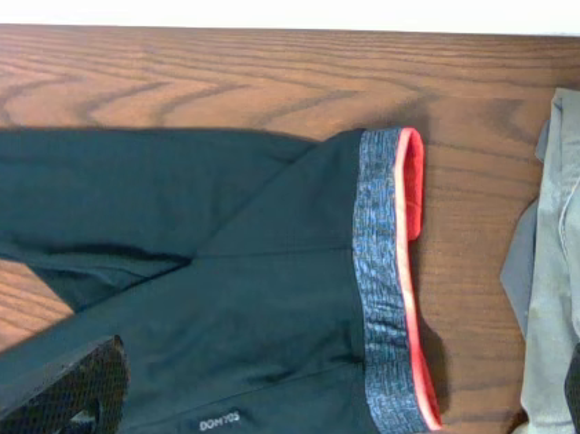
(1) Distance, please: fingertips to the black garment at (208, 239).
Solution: 357 millimetres
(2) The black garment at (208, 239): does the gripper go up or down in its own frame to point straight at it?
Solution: down
